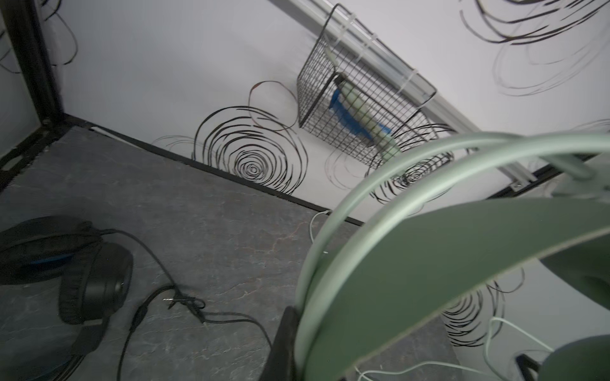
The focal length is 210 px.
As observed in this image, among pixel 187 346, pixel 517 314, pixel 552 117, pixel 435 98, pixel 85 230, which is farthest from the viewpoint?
pixel 517 314

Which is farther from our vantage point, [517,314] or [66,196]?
[517,314]

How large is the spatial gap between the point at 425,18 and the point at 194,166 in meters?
0.586

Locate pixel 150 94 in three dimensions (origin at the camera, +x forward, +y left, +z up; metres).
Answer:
(0.467, 0.335, 0.204)

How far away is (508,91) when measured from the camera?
474mm

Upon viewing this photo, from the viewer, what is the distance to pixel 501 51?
1.367 ft

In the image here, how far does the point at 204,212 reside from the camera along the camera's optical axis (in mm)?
493

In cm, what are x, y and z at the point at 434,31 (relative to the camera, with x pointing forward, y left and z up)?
(39.2, -24.2, 28.0)

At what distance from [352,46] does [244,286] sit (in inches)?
18.91

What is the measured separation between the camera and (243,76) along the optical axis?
1.484 ft

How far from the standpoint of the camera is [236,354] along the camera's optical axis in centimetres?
37.9

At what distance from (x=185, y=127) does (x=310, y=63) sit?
337mm

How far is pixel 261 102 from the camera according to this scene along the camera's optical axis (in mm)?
494

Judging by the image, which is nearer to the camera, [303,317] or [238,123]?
[303,317]

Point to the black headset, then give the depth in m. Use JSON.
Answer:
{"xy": [95, 280], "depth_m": 0.265}

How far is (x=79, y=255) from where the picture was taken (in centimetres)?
26.8

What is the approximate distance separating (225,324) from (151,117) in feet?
1.513

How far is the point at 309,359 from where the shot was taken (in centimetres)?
6.4
